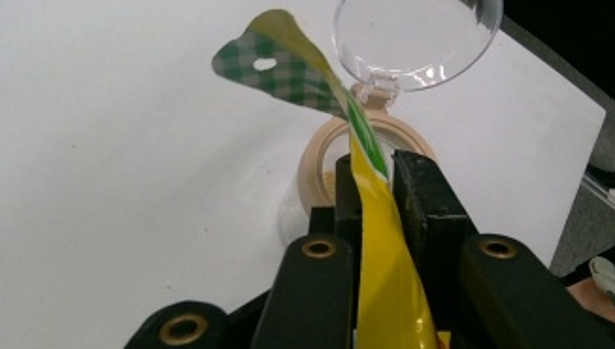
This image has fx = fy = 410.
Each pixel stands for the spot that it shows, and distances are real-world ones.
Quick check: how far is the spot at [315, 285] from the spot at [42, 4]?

35.2 cm.

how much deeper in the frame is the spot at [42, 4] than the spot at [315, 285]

25.4 cm.

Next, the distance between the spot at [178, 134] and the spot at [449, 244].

25.6 cm.

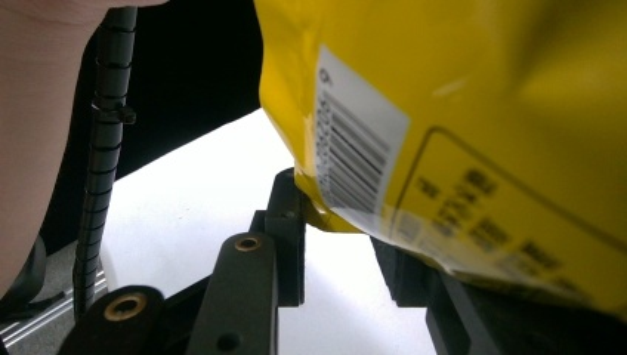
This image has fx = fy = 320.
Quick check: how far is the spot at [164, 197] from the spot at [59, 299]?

105.0 cm.

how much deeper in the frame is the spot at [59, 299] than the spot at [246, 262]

97.5 cm.

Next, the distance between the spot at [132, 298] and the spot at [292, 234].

3.7 cm.

